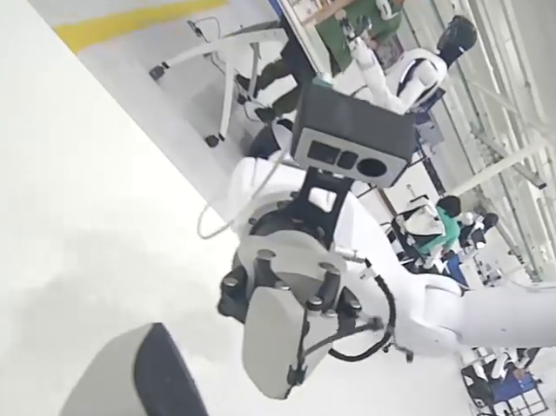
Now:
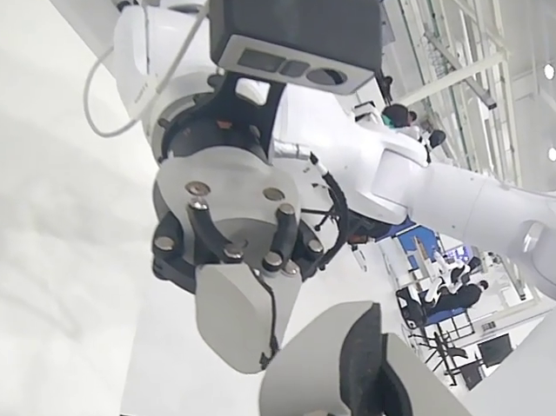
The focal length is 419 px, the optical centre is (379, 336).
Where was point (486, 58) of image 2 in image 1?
[532, 144]
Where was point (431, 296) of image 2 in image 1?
[497, 373]
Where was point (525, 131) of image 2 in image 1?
out of view
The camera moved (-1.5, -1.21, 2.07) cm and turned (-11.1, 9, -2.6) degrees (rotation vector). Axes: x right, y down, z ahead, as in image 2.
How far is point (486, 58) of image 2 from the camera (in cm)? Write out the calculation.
Same point in image 1: (532, 144)
Lens distortion: too large to triangulate
Depth by eye ≈ 537.4 cm
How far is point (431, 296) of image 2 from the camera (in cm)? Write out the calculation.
Same point in image 1: (497, 373)
Lens distortion: small
Without the rotation = (497, 373) rotated by (11.1, -9, 2.6) degrees = (428, 295)
Disparity in x = 428 − 431 = -3 px, too small to triangulate
Depth by eye ≈ 534.5 cm
